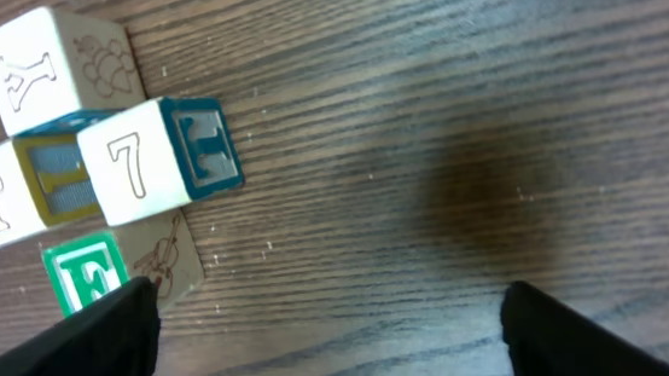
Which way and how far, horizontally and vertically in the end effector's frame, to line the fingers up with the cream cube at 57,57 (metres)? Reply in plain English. Shift 0.080 meters left and 0.051 meters up.
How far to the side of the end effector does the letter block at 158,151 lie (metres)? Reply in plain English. Best guess: 0.048 meters left.
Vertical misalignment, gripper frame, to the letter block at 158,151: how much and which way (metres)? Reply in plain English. Go 0.029 meters up.
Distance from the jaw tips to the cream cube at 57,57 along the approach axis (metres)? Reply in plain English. 0.039 meters from the fingertips.
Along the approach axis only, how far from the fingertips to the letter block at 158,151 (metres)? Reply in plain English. I'd say 0.023 meters.
